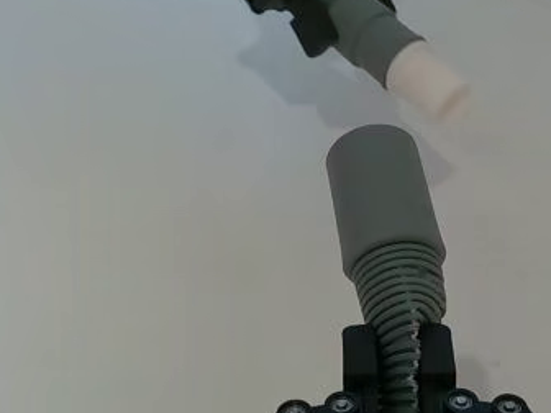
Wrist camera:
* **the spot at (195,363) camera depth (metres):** 0.27
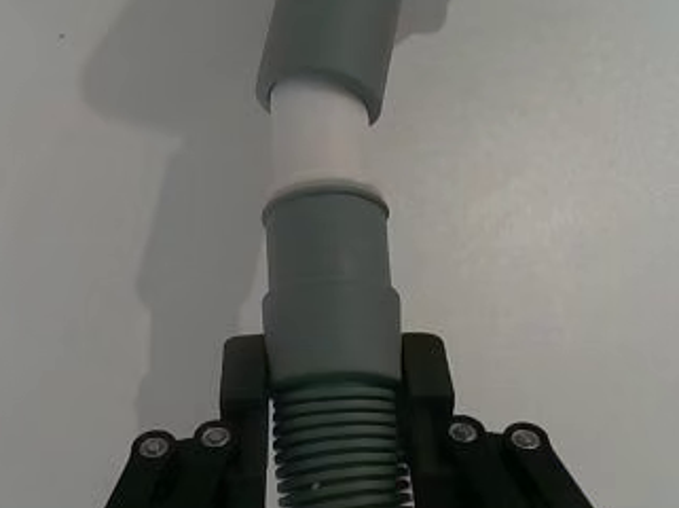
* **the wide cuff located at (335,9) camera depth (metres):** 0.19
